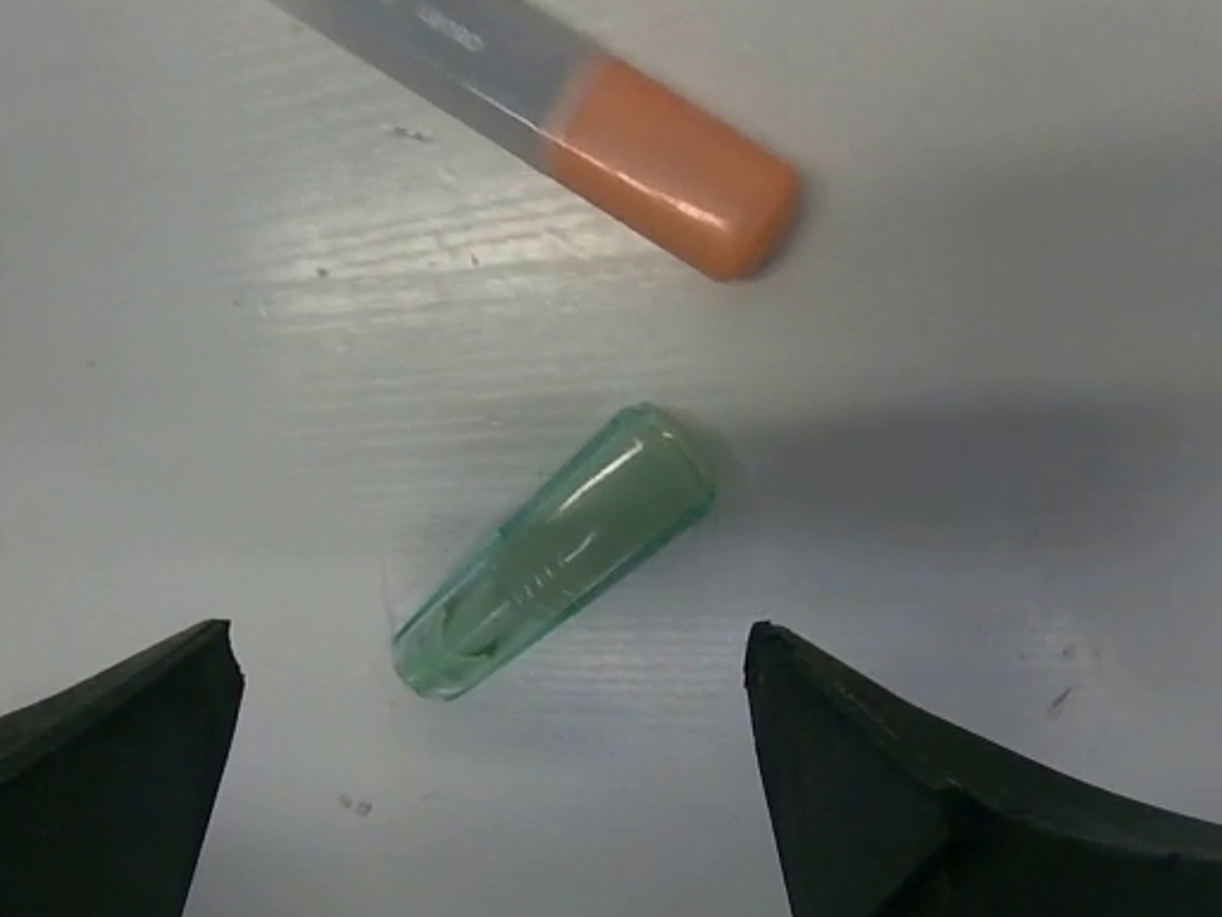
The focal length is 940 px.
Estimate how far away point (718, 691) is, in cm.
20.7
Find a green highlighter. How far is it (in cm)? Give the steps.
Pixel: (556, 553)
Opposite edges: (511, 517), (590, 603)
Size in pixels = √((590 − 511)² + (603 − 517)²) = 117 px
Real size ≈ 2.5 cm
Depth = focal length × real size ÷ size in pixels = 940 × 2.5 ÷ 117 = 20.1 cm
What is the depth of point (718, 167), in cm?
16.3
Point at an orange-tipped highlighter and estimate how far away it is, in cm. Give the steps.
Pixel: (530, 110)
Opposite edges: (488, 137), (560, 22)
Size in pixels = √((560 − 488)² + (137 − 22)²) = 136 px
Real size ≈ 2.4 cm
Depth = focal length × real size ÷ size in pixels = 940 × 2.4 ÷ 136 = 16.6 cm
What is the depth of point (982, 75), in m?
0.16
